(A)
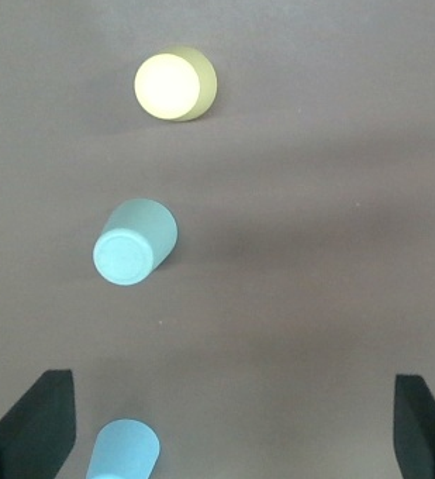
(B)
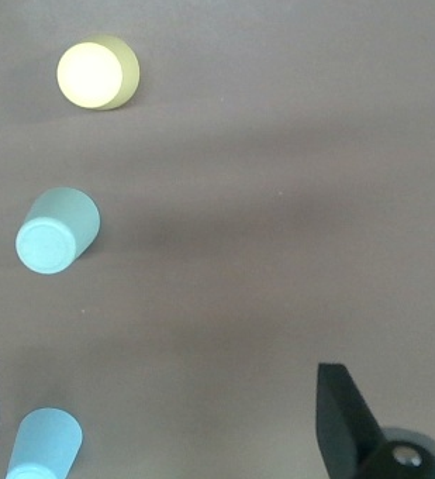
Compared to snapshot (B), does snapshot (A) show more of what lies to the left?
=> yes
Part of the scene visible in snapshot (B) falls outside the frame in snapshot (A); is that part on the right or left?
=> right
